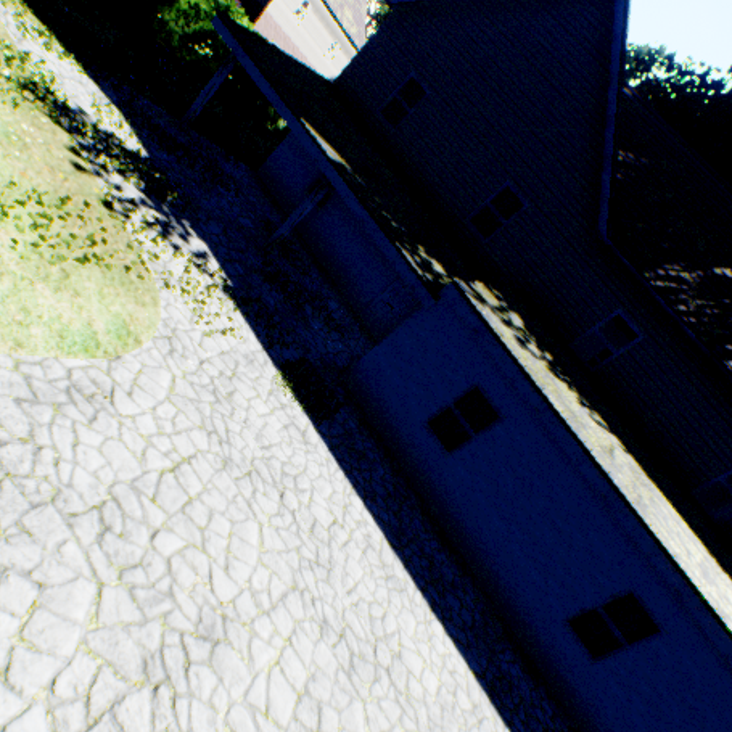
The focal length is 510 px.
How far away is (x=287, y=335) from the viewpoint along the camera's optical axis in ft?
38.4

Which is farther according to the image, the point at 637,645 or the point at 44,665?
the point at 637,645

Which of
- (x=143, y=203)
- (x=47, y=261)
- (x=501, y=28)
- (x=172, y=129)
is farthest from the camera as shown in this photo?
(x=501, y=28)

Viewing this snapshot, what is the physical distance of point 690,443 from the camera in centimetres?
1418

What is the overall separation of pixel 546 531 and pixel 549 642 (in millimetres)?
2327

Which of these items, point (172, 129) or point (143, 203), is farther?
point (172, 129)

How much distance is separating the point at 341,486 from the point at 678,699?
24.8 ft

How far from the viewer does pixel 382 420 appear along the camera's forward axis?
1223 centimetres

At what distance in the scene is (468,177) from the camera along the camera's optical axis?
1700 centimetres

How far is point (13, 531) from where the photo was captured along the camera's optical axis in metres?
3.97

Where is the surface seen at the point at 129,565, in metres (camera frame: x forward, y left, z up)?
(4.61, 2.29, -1.93)

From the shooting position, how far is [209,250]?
11.5 meters

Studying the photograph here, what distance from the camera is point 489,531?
11.1 metres

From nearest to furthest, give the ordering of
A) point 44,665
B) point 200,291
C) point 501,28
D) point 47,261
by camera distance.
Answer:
point 44,665 < point 47,261 < point 200,291 < point 501,28

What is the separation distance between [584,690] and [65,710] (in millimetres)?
10328

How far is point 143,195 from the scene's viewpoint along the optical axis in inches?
418

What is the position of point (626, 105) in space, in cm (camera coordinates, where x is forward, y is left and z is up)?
(1949, -874, 869)

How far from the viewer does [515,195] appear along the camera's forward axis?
16.8 metres

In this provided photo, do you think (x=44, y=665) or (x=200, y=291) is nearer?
(x=44, y=665)

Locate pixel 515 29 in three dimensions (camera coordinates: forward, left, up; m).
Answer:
(16.77, -4.27, 9.71)

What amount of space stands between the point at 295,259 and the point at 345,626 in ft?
39.4

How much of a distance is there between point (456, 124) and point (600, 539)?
1305 centimetres

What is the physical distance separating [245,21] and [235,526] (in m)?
39.0
